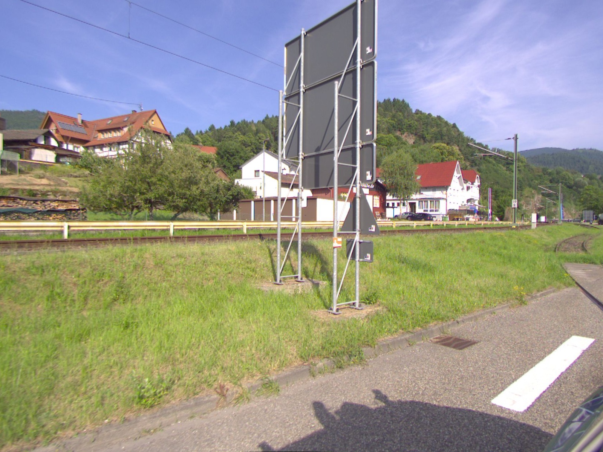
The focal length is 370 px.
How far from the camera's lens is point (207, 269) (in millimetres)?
6451

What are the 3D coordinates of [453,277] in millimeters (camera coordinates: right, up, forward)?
(3223, -1051, 8093)

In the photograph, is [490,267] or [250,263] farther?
[490,267]

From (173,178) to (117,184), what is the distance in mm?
5283

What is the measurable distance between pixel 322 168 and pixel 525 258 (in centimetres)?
1143

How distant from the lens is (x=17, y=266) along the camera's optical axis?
16.1 feet

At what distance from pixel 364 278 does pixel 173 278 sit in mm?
3779

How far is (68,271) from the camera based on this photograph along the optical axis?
204 inches

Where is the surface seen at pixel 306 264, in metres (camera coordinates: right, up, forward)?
(0.10, -0.78, 7.91)

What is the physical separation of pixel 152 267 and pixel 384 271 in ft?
15.9

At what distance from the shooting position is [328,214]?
121 ft

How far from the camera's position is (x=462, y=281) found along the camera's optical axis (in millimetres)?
7957

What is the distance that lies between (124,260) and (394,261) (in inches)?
240

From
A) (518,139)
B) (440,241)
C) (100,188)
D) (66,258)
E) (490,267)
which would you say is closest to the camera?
(66,258)

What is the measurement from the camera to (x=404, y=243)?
40.5 feet

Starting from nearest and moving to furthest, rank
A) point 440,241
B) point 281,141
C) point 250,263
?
point 281,141 → point 250,263 → point 440,241

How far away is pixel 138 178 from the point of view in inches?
951

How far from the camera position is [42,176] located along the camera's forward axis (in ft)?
119

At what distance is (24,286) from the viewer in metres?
4.55

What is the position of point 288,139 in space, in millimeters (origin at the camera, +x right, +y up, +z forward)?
(-247, 1524, 6867)

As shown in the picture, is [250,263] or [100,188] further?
[100,188]

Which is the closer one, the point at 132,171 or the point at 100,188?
the point at 100,188

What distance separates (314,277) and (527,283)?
479 centimetres
